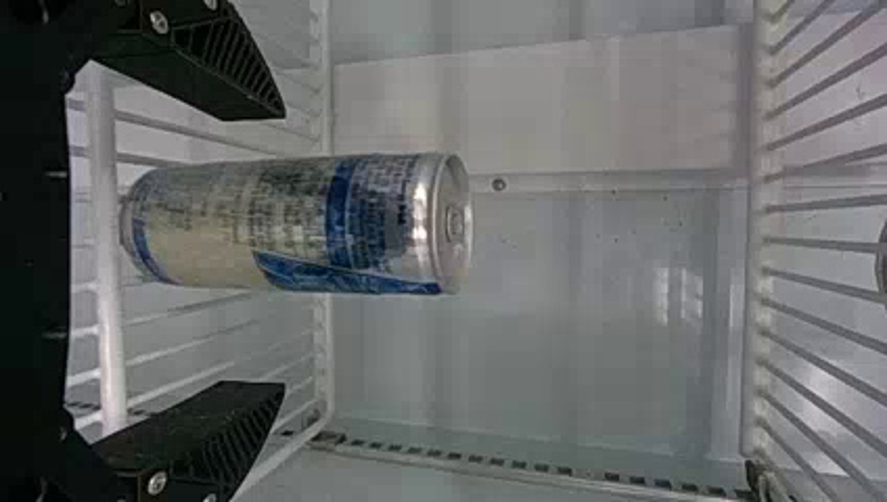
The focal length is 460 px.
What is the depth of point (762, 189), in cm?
24.8
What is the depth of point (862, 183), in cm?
26.0
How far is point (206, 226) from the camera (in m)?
0.166
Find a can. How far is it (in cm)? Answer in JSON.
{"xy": [331, 224], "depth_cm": 15.0}
